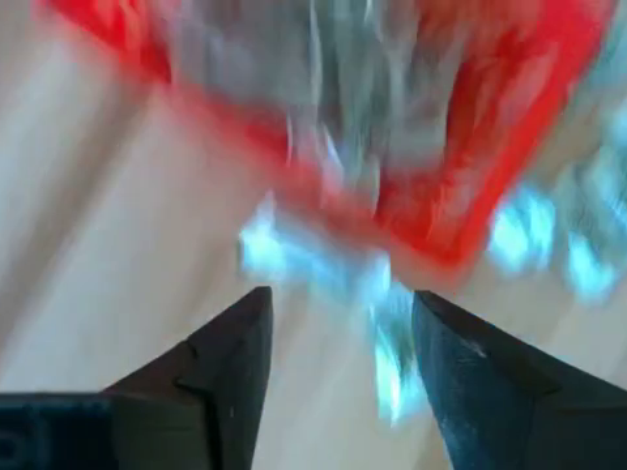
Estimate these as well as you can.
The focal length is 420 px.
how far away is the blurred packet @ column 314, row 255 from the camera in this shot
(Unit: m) 0.187m
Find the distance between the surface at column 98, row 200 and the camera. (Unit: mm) 170mm
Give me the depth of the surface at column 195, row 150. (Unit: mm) 175mm
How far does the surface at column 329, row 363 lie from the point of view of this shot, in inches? 7.5in
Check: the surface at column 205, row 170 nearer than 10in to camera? yes
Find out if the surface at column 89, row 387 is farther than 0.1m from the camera yes
